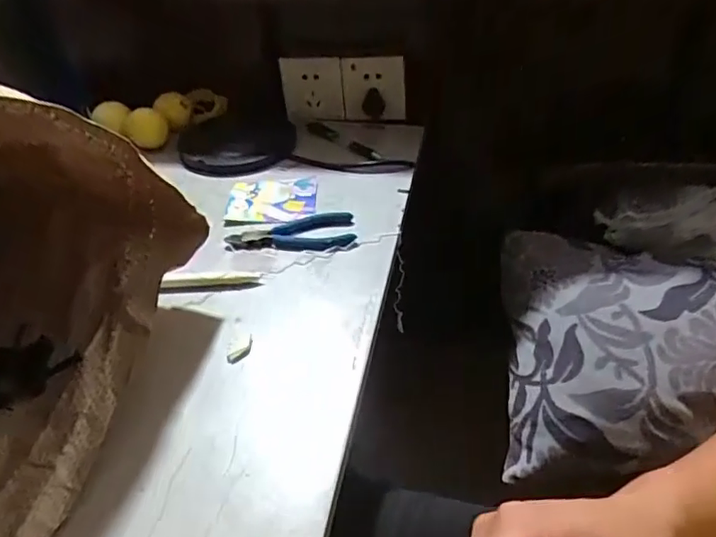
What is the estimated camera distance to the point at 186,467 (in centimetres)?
38.2

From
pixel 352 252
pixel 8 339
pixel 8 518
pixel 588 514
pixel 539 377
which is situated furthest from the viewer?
pixel 539 377

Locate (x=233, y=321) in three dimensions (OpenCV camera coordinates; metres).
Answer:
(-0.105, 0.045, 0.481)

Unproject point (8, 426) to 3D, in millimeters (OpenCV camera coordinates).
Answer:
(-243, 110, 401)

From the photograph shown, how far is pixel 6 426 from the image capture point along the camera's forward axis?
1.315ft

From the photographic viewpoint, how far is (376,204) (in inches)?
24.24

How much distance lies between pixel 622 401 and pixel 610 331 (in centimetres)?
7.5

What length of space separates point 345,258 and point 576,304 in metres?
0.277

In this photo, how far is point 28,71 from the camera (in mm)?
668

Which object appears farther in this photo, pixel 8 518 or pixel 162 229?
pixel 162 229

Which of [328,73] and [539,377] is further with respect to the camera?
[328,73]

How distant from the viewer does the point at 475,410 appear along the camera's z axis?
0.684 m

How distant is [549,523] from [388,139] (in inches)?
23.43

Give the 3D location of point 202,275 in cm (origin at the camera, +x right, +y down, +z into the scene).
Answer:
(-14.1, 0.7, 51.8)

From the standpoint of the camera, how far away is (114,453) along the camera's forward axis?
378 millimetres

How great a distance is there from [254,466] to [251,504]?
0.028m

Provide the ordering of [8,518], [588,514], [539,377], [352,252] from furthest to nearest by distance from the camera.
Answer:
1. [539,377]
2. [352,252]
3. [8,518]
4. [588,514]

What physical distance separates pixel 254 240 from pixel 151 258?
117mm

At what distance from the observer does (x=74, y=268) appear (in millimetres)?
479

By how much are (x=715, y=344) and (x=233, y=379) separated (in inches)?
19.05

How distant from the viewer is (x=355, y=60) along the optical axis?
29.62 inches

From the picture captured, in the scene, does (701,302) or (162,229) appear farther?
(701,302)

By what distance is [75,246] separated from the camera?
490mm
